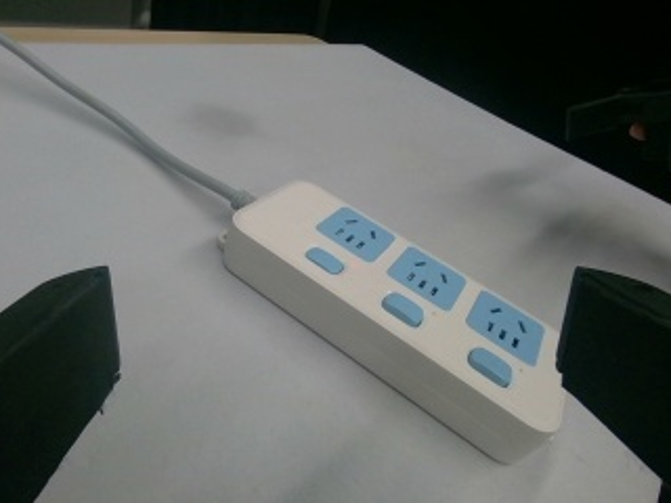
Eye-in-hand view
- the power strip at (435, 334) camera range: 19.0 centimeters
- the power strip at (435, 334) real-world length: 16.2 centimeters
